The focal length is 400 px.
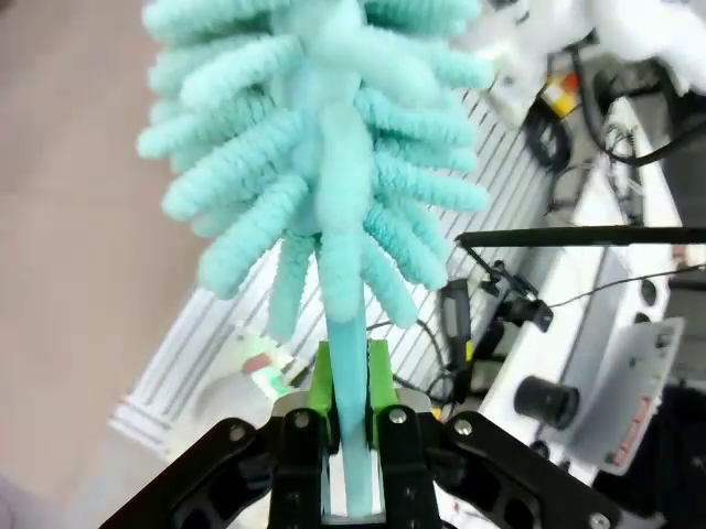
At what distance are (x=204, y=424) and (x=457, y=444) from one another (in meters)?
0.514

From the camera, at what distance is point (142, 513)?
0.069 m

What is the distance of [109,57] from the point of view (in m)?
0.331

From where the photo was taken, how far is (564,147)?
0.810 meters

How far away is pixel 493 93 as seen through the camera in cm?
70.7

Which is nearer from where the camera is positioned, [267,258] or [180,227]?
[180,227]

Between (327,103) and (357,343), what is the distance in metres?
0.063

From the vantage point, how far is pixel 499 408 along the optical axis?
663 mm

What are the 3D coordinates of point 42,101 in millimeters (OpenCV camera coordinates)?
(-329, -178, 304)

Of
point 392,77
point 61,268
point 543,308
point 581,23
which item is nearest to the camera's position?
point 392,77

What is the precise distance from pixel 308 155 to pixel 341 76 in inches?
0.73

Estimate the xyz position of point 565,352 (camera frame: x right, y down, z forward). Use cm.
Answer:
(43.5, 16.8, 73.2)

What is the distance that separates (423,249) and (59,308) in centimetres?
39.8

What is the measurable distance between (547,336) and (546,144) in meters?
0.423

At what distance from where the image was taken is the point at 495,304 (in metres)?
0.763

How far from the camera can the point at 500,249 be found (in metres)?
0.752

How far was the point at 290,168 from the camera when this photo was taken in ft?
0.278

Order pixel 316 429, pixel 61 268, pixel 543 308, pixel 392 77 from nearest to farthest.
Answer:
pixel 392 77 → pixel 316 429 → pixel 61 268 → pixel 543 308

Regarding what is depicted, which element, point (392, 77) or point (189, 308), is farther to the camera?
point (189, 308)

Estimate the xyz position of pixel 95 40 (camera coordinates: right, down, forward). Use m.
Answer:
(-0.282, -0.252, 0.320)

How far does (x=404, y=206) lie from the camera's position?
0.103 m

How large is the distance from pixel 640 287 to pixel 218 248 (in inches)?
44.21

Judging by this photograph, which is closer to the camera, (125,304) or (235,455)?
(235,455)
